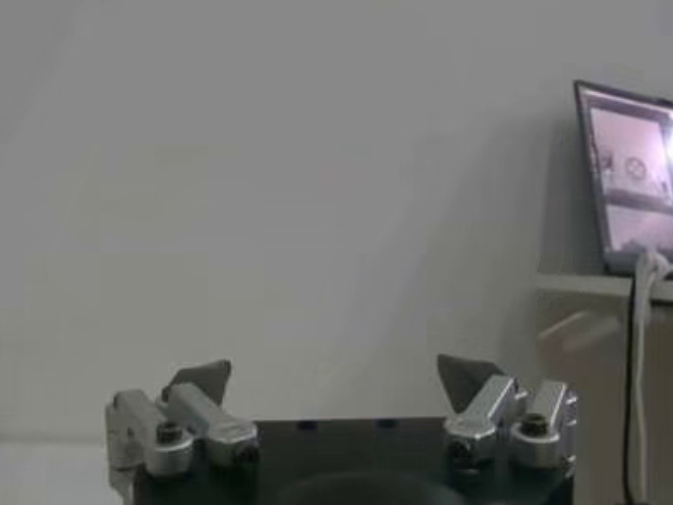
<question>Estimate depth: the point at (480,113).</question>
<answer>roughly 74.0 centimetres</answer>
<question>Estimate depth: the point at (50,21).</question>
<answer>roughly 57.0 centimetres</answer>
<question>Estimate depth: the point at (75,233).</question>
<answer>roughly 57.9 centimetres</answer>
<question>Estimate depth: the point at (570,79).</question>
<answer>roughly 78.7 centimetres</answer>
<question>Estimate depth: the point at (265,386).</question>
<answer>roughly 64.2 centimetres</answer>
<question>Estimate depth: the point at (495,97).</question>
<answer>roughly 74.8 centimetres</answer>
